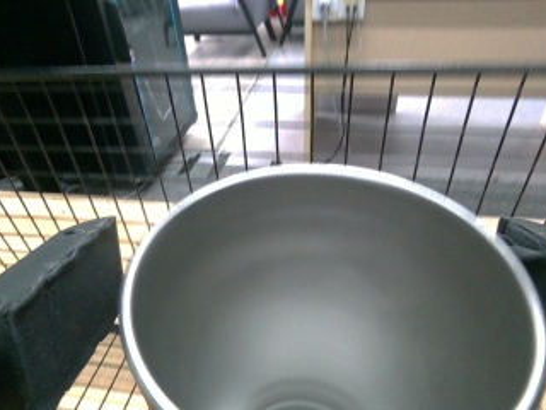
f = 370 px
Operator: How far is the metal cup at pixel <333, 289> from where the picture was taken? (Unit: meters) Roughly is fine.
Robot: 0.13 meters
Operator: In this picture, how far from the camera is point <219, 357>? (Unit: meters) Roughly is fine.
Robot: 0.12 meters
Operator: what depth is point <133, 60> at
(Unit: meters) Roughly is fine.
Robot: 1.34 meters
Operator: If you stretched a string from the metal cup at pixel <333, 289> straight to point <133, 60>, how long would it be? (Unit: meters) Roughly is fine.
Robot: 1.44 meters
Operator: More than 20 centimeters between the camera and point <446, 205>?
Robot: nope
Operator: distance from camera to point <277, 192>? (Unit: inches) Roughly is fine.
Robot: 5 inches
